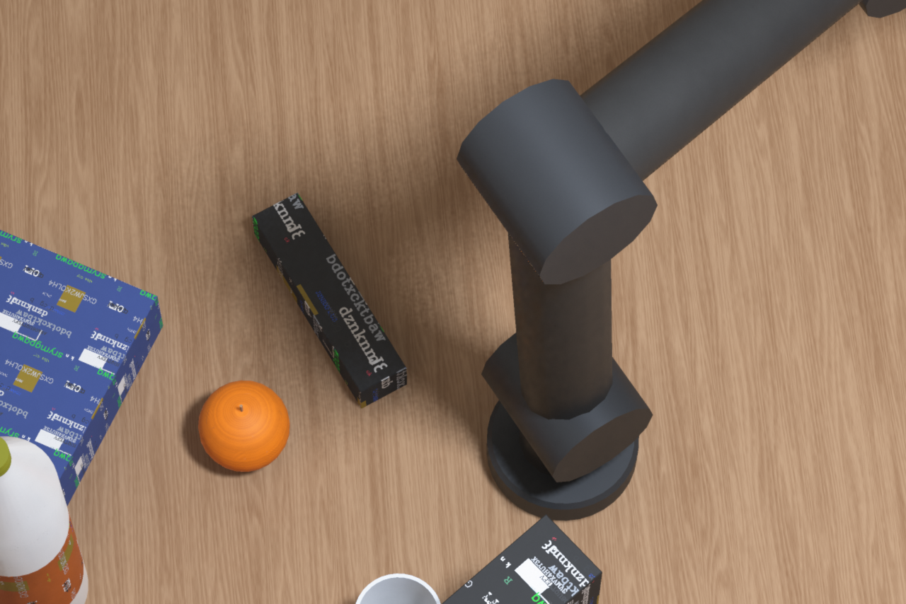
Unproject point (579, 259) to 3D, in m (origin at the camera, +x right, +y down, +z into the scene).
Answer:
(0.087, -0.029, 2.314)

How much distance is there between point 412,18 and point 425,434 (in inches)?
15.78

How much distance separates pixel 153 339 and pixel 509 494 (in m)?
0.336

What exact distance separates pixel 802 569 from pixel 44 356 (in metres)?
0.657

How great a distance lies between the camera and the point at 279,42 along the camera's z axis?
299.3 cm

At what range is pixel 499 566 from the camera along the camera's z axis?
2.564m

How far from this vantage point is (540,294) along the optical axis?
7.952ft

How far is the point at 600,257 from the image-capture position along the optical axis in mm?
2334

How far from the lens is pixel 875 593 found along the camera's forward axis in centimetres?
278.7

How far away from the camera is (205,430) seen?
2785 millimetres

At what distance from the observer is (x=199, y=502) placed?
2.818 m

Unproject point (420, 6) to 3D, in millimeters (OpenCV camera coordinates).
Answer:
(-30, -266, 3008)

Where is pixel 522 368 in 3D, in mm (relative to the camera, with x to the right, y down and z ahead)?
(54, 52, 2617)

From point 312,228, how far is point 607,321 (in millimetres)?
428

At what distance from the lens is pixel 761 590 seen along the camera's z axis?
2.787 meters

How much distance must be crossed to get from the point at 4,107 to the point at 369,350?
412 mm

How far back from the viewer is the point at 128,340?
2.806 m

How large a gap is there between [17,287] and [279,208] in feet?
0.774
